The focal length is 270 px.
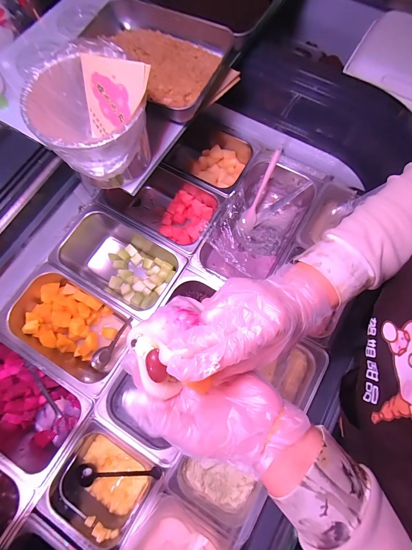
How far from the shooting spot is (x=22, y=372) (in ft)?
1.866

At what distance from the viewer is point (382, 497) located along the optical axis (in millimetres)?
228

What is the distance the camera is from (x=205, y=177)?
0.653 meters

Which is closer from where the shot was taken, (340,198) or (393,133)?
(393,133)

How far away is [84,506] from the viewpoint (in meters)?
0.502

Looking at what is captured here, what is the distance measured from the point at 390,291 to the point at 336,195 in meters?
0.385

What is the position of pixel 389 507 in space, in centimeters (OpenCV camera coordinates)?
(15.0, 19.0, 22.2)

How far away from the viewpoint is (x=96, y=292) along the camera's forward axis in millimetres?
546

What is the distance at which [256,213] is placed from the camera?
680mm

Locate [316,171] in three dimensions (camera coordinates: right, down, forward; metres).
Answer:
(0.262, -0.245, 0.643)

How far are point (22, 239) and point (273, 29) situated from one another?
0.782m

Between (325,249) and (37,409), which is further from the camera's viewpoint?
(37,409)

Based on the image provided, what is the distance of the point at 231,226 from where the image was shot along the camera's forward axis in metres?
0.610

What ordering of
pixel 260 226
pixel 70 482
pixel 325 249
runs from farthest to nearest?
1. pixel 260 226
2. pixel 70 482
3. pixel 325 249

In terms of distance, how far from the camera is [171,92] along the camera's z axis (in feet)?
1.503

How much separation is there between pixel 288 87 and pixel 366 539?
0.668m

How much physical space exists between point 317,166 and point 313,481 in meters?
0.613

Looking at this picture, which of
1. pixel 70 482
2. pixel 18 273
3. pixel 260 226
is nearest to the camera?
pixel 70 482

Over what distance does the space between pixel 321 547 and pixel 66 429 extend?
51.4 cm

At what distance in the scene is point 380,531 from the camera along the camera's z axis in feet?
0.690

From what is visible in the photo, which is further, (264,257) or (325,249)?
(264,257)

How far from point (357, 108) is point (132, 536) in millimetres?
833

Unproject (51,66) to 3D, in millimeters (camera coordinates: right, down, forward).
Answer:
(-202, -272, 354)
